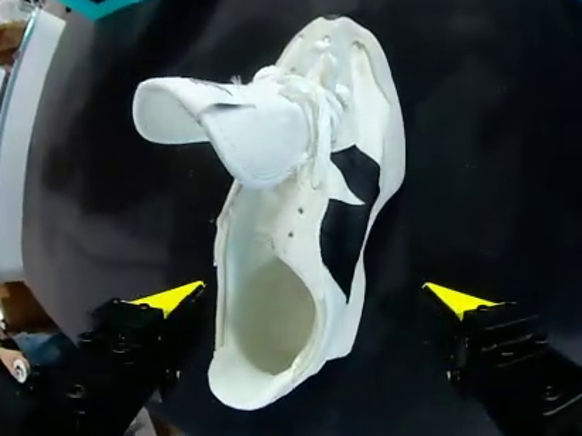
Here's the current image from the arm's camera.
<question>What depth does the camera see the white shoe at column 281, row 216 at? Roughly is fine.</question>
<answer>15 cm</answer>
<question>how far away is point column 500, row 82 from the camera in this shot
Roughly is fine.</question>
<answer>19 cm</answer>
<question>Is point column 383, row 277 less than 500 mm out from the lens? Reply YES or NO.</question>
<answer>YES</answer>
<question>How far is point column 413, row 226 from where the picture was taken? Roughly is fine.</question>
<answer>23 cm</answer>
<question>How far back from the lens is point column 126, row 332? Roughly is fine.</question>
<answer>7 cm</answer>
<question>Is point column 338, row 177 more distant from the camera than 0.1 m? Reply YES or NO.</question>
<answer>YES</answer>
